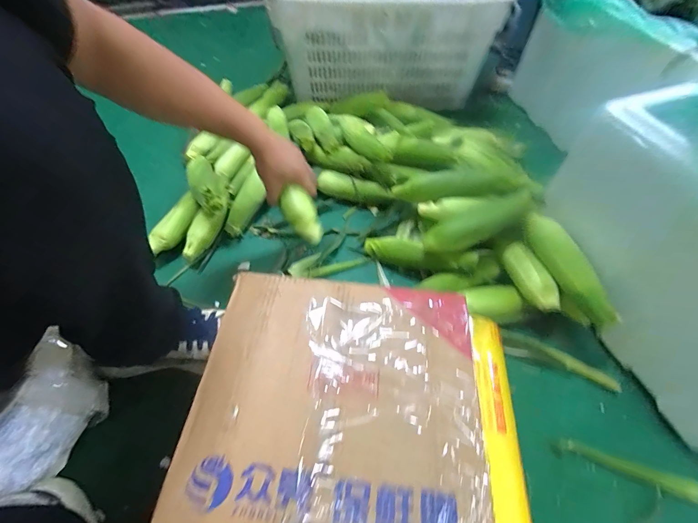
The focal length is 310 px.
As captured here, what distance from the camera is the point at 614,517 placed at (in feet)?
1.410

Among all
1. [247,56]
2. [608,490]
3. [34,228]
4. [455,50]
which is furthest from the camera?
[247,56]

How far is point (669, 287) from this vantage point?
45.9 centimetres

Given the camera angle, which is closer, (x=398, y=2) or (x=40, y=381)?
(x=40, y=381)

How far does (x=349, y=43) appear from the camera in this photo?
0.813 metres

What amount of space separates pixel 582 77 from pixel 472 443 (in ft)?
3.711

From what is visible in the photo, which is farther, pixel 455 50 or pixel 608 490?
pixel 455 50

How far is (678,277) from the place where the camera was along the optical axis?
450 millimetres

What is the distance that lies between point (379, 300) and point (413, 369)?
0.290 ft

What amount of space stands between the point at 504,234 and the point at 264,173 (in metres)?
0.437

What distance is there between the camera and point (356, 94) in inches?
35.66

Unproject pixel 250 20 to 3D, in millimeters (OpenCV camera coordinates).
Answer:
(-453, -1110, 1439)

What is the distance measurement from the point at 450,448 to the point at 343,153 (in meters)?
0.634

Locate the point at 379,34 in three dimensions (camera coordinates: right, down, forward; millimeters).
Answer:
(77, -580, 797)

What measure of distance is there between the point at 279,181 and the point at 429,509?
0.474 meters

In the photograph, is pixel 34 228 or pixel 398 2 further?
pixel 398 2

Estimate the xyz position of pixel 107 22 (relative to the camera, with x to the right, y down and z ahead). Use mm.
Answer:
(-272, -269, 351)

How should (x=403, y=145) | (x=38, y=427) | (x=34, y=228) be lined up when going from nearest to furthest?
(x=34, y=228)
(x=38, y=427)
(x=403, y=145)

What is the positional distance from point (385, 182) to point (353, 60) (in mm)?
393

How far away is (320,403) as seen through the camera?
0.326 metres

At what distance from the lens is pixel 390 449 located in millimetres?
305

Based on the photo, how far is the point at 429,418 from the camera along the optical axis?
322mm

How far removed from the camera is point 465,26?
768 millimetres
